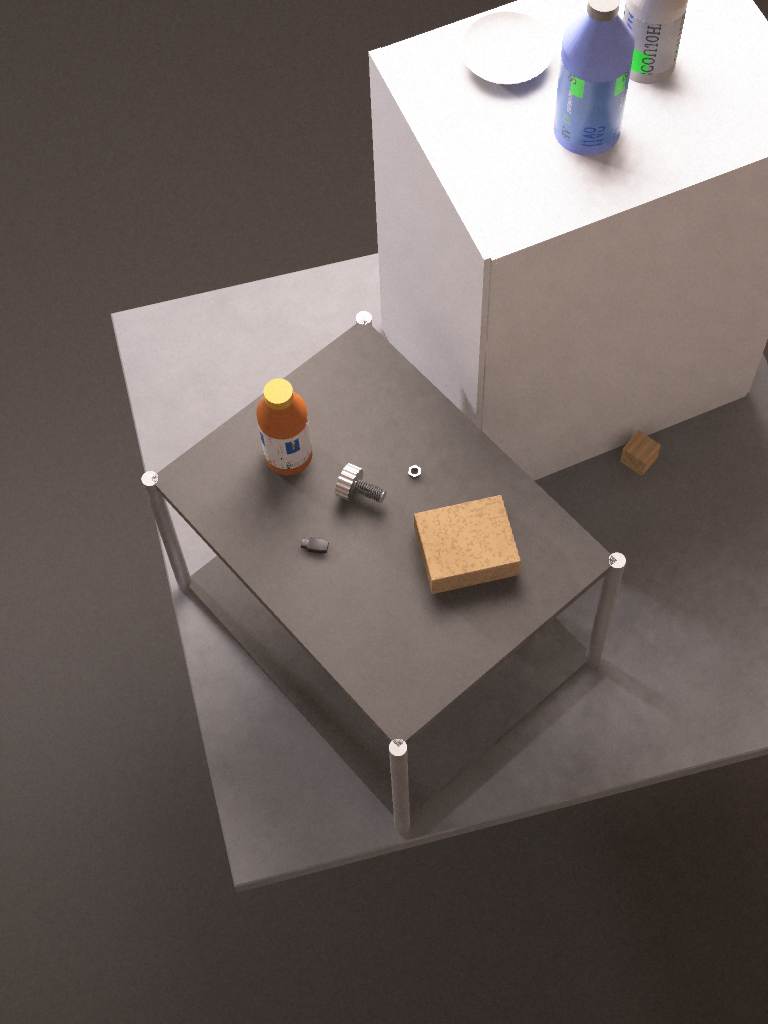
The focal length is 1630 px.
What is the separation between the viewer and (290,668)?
1998mm

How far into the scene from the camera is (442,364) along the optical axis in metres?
1.968

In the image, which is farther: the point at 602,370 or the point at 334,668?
the point at 602,370

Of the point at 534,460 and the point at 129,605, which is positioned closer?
the point at 534,460

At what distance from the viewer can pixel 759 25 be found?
1746mm

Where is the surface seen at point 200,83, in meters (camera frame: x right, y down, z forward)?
(-0.407, -0.950, 3.620)

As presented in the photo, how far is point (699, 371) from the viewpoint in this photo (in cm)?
204.3

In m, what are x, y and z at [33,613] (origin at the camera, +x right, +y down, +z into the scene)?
(-0.658, 0.191, 3.066)

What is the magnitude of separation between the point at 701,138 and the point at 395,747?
700mm

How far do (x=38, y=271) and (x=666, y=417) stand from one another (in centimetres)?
172.7

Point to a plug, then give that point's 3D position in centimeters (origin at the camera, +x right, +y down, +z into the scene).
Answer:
[315, 545], at (-7.3, 3.6, 175.1)

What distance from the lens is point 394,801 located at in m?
1.811

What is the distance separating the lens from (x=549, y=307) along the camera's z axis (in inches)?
68.89

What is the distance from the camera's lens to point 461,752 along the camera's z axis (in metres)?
1.945

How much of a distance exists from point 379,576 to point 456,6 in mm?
2310

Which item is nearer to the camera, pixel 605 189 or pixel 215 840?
pixel 605 189

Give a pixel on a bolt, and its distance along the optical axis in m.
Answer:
(356, 484), 1.763 m

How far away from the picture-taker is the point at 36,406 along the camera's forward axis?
3264mm

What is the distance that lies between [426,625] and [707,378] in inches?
23.04
